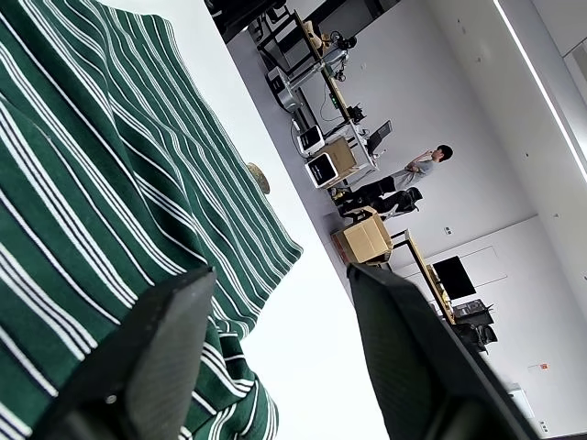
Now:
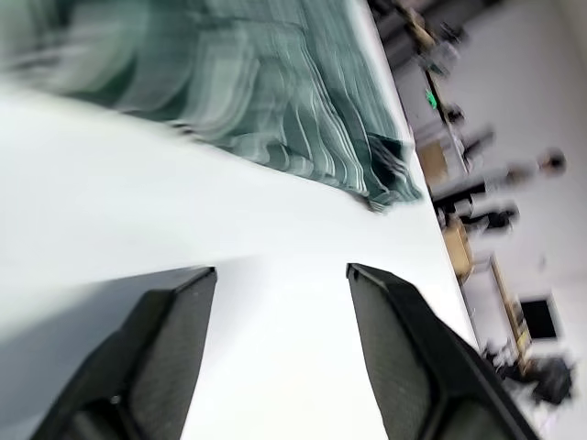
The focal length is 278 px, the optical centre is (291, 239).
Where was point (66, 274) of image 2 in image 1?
out of view
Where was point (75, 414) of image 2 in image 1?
on the gripper
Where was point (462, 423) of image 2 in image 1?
on the gripper
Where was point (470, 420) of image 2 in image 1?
on the gripper
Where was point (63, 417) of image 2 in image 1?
on the gripper
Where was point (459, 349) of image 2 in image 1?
on the gripper
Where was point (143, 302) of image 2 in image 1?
on the gripper
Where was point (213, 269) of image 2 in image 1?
on the gripper
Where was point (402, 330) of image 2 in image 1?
on the gripper
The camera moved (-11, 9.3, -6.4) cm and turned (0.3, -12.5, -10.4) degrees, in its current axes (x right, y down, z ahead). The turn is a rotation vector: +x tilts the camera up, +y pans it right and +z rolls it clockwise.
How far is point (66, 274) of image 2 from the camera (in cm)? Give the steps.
In image 1: out of view, so can't triangulate
Depth: about 8.4 cm
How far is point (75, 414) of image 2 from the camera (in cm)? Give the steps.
In image 1: it moves with the camera, so can't triangulate
Depth: about 4.6 cm
